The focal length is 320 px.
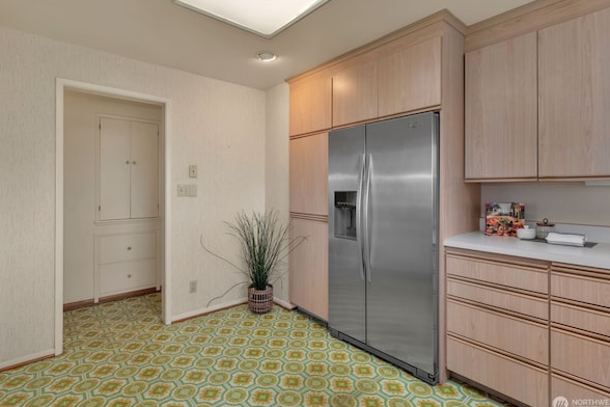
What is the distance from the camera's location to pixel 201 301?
3256mm

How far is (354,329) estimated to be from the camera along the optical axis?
2.60 metres

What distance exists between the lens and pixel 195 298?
321 cm

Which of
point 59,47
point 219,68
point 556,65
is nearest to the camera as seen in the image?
point 556,65

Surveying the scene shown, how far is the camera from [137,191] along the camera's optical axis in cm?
381

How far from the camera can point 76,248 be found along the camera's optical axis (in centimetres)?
343

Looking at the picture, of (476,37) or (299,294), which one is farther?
(299,294)

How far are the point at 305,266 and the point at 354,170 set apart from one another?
1.12m

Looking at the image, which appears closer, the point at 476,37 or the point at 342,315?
the point at 476,37

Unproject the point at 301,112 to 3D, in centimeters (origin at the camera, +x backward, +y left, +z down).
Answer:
(-312, 4, -89)

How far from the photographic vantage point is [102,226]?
358cm

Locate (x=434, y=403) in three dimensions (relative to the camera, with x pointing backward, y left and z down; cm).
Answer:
(-195, -77, 120)

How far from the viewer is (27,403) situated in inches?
74.6

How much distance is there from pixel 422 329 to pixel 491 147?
1297mm

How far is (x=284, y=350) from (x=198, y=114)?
7.64ft

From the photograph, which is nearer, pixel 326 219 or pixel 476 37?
pixel 476 37

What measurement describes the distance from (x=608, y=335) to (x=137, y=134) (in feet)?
14.3

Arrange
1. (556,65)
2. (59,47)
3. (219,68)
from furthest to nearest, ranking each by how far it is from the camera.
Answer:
(219,68), (59,47), (556,65)

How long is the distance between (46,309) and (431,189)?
293 cm

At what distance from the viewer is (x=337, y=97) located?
276 cm

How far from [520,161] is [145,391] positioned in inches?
110

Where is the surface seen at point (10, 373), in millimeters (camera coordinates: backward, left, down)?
(-2192, 2047, 1179)

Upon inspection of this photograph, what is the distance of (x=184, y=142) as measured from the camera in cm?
308
